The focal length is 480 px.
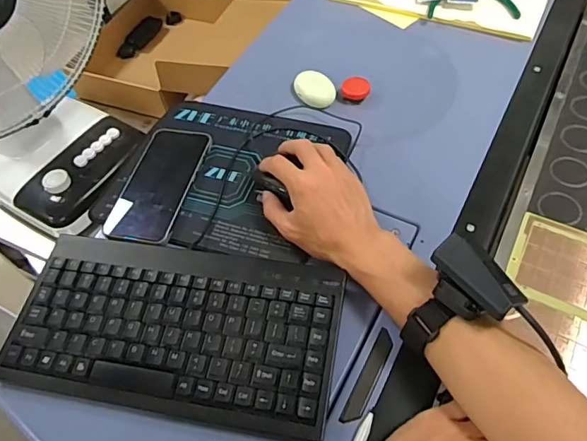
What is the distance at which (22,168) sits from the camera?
0.930m

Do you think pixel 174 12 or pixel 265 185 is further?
pixel 174 12

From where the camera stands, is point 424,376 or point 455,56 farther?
point 455,56

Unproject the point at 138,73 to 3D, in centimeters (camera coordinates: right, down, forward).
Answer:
(-40.2, -37.9, 122.7)

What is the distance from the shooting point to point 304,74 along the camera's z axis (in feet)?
2.189

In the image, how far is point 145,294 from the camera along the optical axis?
450 millimetres

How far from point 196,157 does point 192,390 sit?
0.894 feet

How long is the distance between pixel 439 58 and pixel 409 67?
0.043 metres

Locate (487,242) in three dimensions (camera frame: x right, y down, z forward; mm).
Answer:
(192, 22, 480)

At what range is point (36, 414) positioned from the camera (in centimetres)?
40.8

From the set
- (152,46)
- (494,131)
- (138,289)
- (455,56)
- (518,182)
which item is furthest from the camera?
(152,46)

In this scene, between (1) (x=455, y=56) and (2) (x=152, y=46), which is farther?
(2) (x=152, y=46)

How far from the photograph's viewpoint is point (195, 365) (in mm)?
410

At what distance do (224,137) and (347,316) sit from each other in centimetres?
27.7

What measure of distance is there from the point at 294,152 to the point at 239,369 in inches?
8.58

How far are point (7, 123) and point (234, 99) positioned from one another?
0.429 m

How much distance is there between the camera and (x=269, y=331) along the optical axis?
41.9cm

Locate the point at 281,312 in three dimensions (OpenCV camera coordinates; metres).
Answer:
(-0.011, 0.081, 0.427)

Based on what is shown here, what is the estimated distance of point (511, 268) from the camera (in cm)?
46.3

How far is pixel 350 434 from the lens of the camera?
387 millimetres

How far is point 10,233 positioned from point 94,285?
0.651 metres

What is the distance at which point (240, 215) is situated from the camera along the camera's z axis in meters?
0.525

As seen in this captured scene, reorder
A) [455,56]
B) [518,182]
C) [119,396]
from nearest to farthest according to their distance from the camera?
1. [119,396]
2. [518,182]
3. [455,56]
